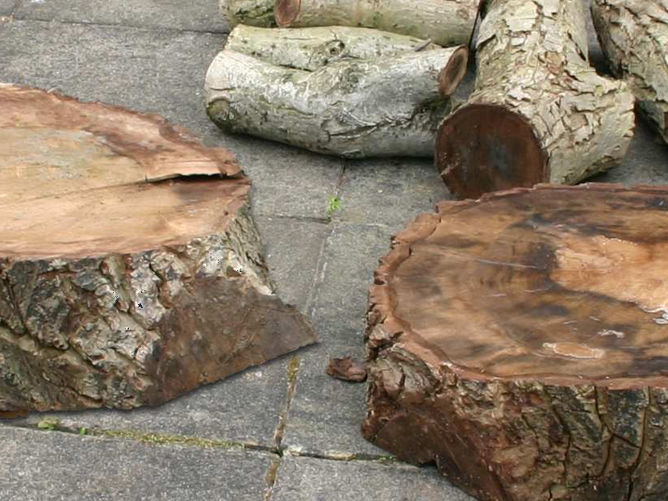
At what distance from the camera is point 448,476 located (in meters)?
3.38

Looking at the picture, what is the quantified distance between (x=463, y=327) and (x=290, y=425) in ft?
1.92

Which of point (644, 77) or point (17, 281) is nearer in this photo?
point (17, 281)

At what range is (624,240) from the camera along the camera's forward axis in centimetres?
359

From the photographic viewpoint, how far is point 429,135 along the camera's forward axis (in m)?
4.75

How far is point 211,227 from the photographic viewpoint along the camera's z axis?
11.7 feet

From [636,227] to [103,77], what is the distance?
2.49 meters

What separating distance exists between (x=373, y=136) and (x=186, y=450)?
1612 mm

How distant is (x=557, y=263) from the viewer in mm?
3498

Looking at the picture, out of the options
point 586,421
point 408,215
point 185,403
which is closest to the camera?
point 586,421

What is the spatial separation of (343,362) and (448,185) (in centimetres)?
92

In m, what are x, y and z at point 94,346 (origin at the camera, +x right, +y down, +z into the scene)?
(-0.59, 0.24, 3.49)

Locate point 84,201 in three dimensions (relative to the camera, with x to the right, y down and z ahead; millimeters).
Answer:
(-650, -128, 3685)

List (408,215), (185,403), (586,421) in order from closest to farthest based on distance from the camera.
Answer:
(586,421) < (185,403) < (408,215)

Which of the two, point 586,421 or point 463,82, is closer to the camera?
point 586,421

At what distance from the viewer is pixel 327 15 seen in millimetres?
5357

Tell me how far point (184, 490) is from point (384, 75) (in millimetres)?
1832

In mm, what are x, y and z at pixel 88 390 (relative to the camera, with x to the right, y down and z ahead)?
(-619, 352, 3580)

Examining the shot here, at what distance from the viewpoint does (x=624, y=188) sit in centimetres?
385

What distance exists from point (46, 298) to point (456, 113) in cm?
153

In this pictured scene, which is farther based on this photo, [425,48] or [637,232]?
[425,48]

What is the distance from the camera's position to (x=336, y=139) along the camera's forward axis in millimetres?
4787

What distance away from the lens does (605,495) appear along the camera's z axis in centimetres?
327
